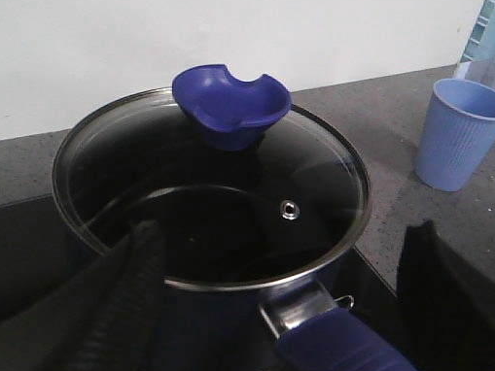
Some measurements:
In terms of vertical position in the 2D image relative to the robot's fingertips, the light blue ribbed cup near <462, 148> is further up.
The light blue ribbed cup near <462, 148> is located 412 mm from the end effector's fingertips.
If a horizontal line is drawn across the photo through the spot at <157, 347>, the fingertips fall above it.
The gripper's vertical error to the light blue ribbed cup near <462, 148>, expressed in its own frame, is 124 mm down.
